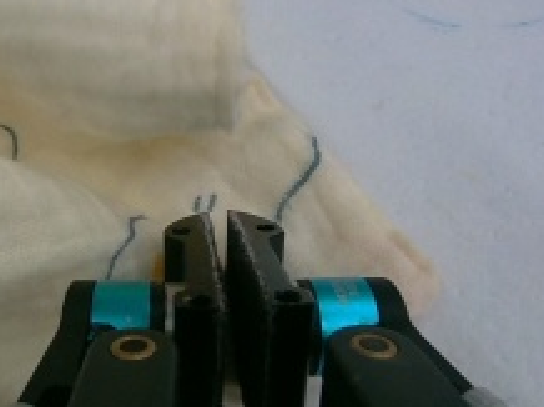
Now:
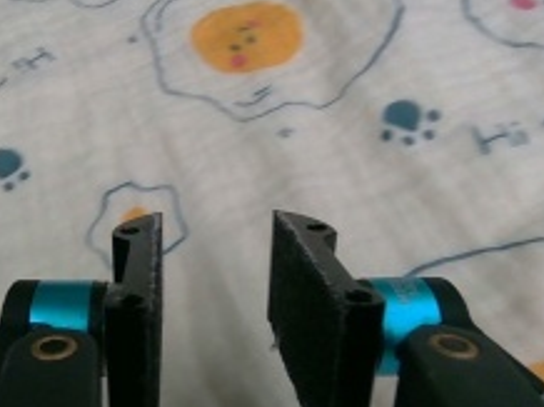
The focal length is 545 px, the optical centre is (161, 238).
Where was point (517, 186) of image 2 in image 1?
hidden
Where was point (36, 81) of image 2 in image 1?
out of view
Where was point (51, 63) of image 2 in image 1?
out of view
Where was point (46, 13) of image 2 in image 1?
out of view
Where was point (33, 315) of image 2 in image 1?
on the gripper
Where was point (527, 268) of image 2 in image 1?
out of view
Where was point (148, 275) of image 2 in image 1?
on the gripper
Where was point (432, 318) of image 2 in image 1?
on the gripper
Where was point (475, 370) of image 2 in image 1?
on the gripper
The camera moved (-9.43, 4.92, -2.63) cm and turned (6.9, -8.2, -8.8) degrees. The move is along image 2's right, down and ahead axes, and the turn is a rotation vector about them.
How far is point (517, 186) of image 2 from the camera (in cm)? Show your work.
Match in image 1: hidden, so can't triangulate
Depth by eye ~ 13.6 cm
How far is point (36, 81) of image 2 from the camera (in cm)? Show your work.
Match in image 1: out of view, so can't triangulate
Depth by eye ~ 19.0 cm
